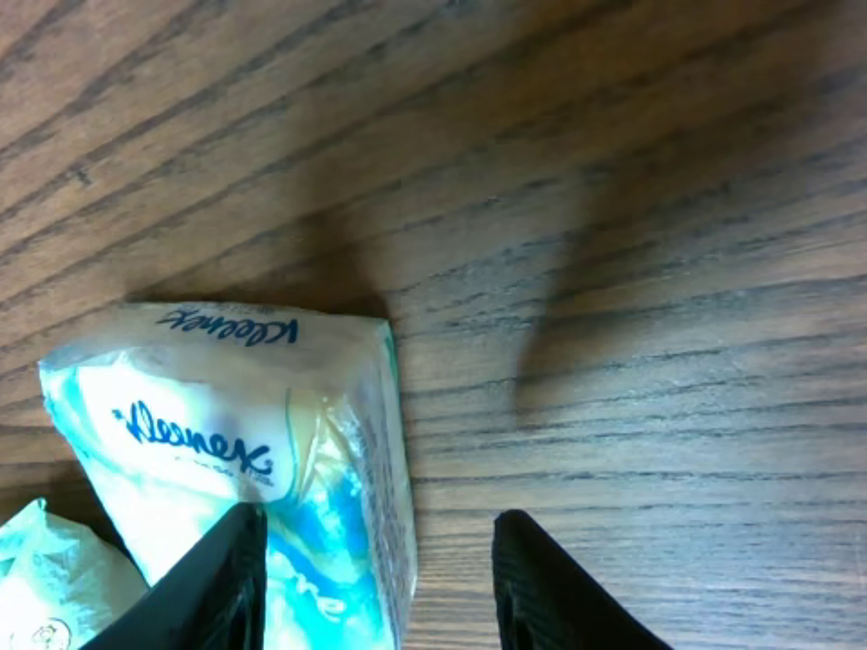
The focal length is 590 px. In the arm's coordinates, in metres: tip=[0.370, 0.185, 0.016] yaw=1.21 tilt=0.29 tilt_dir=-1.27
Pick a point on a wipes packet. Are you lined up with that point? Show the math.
Wipes packet: at (223, 403)
Going straight down, the gripper lands at: (400, 517)
Offset right in the picture: about -0.025 m
Offset up in the picture: about 0.025 m
Picture right, in the arm's axes = (cos(yaw), sin(yaw)) = (cos(1.21), sin(1.21)) = (0.353, 0.936)
Picture up, in the arm's axes = (-sin(yaw), cos(yaw)) = (-0.936, 0.353)
Move = offset right * picture right + offset up * picture up = -0.025 * (0.353, 0.936) + 0.025 * (-0.936, 0.353) = (-0.032, -0.015) m
Target = tip + move = (0.370, 0.185) + (-0.032, -0.015) = (0.338, 0.170) m
Distance to move = sqrt((-0.032)^2 + (-0.015)^2) = 0.035 m
Lined up (within 0.02 m)? 0.035 >= 0.02, so no
